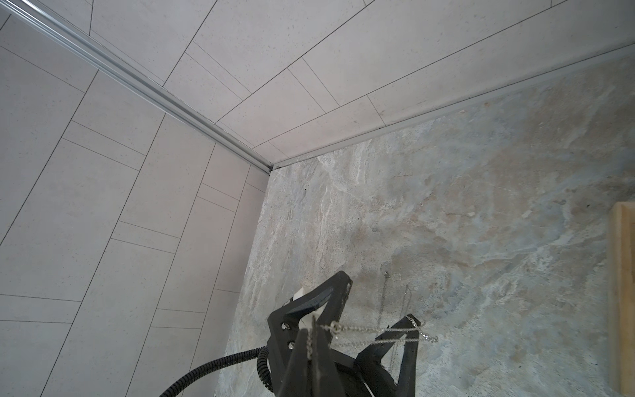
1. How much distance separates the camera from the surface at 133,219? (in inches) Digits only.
20.0
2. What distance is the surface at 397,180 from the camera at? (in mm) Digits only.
397
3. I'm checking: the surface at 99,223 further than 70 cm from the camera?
no
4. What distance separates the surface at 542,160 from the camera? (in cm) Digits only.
27.4
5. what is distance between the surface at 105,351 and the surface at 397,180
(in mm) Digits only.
666
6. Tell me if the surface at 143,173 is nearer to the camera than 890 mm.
yes
